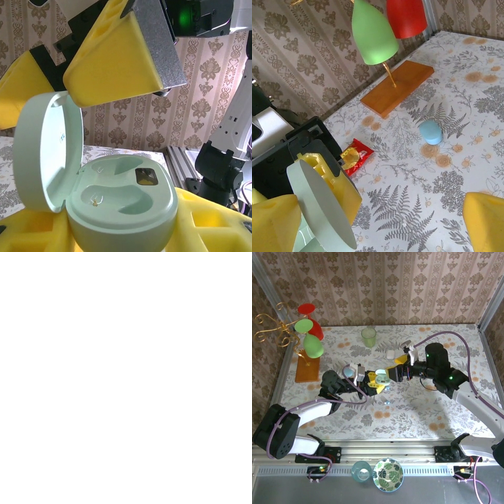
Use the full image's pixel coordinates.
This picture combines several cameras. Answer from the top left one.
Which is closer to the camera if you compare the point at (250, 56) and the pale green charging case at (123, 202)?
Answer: the pale green charging case at (123, 202)
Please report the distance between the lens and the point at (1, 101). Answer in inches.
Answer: 5.2 in
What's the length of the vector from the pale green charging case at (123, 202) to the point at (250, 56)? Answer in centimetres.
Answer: 44.5 cm
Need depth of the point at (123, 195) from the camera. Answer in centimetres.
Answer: 7.2 cm
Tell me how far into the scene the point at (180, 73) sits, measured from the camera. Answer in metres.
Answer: 0.108 m
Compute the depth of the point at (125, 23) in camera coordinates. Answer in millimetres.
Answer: 76 mm
